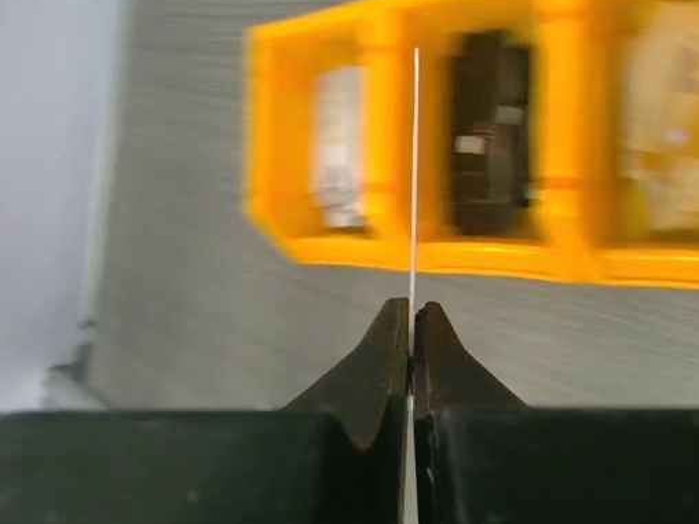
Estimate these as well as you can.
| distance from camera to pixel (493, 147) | 37.1cm |
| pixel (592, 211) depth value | 30.6cm |
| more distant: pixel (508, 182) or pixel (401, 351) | pixel (508, 182) |
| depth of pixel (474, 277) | 41.7cm |
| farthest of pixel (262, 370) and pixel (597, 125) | pixel (262, 370) |
